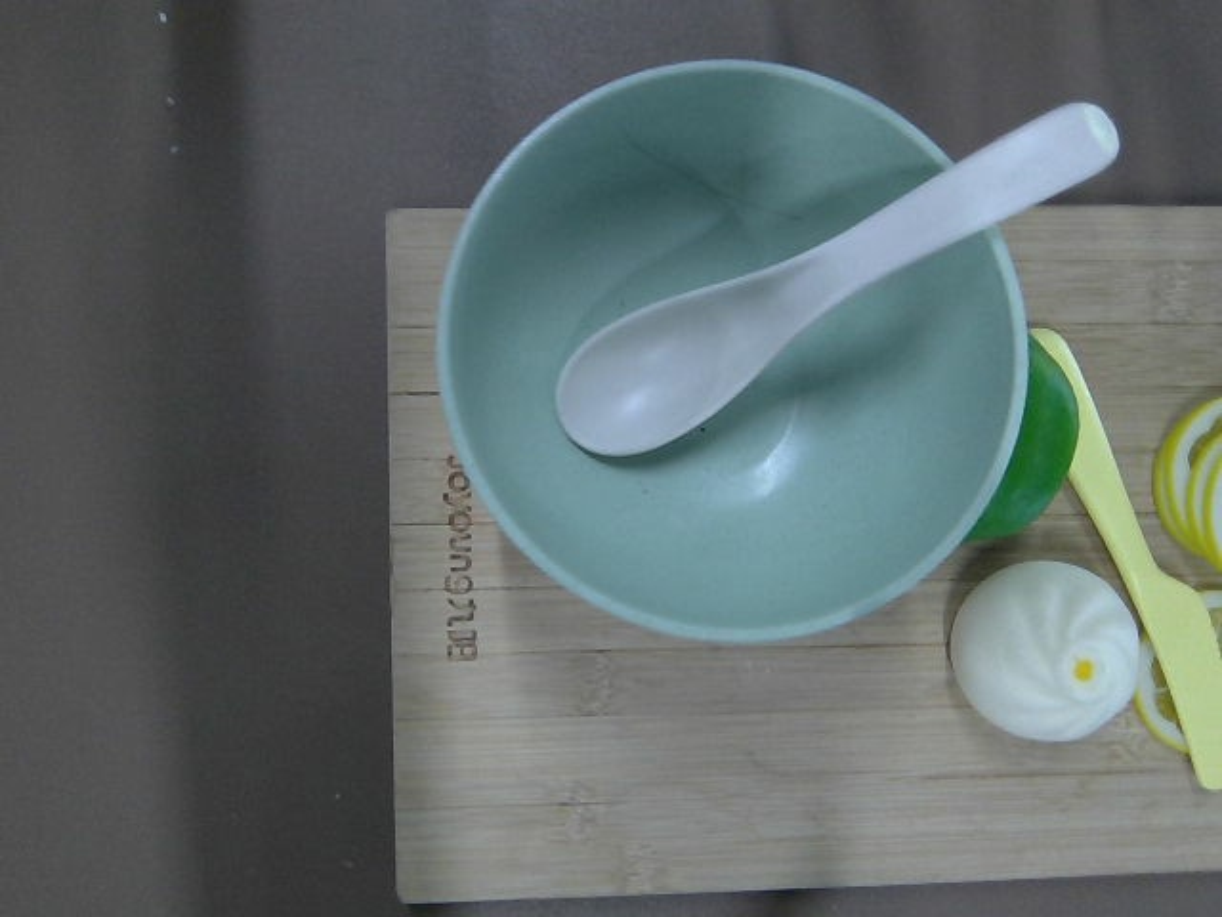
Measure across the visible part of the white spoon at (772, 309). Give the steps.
Actual span ≈ 15.0 cm
Edges: (564, 425), (1110, 122)
Span in the image = sqrt((1110 - 564)^2 + (425 - 122)^2) = 624 px
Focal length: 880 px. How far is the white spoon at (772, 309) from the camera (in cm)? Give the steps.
Distance from the camera = focal length * actual span / span in the image = 880 * 15.0 / 624 = 21.2 cm
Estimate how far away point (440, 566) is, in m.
0.31
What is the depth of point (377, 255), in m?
0.31
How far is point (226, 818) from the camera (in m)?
0.31
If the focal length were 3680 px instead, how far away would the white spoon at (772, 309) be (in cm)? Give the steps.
Distance from the camera = focal length * actual span / span in the image = 3680 * 15.0 / 624 = 88.5 cm
